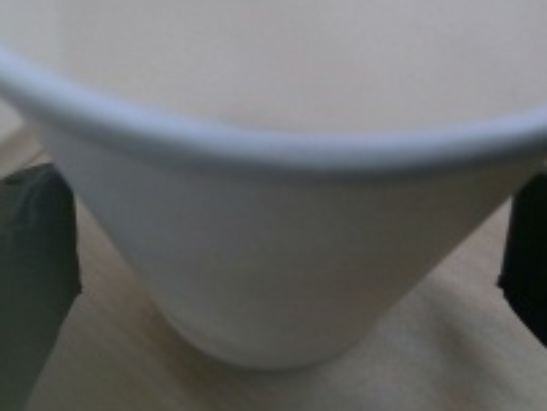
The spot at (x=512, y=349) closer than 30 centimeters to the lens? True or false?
true
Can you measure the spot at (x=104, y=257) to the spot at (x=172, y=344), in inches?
1.0 inches
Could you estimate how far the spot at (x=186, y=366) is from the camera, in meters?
0.121 meters
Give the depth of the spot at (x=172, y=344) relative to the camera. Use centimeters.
12.3 centimeters
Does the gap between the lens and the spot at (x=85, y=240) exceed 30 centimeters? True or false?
false
